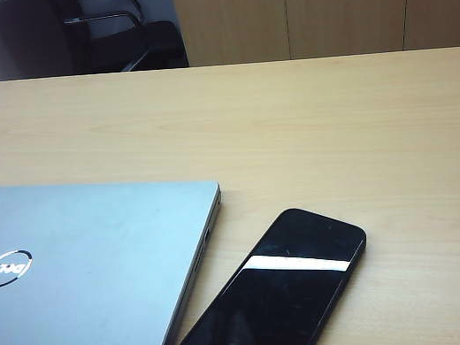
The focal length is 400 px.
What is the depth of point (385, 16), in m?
1.75
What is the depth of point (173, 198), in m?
0.39
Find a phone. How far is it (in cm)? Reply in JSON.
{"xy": [254, 337], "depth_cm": 27.0}
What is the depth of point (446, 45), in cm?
179.0
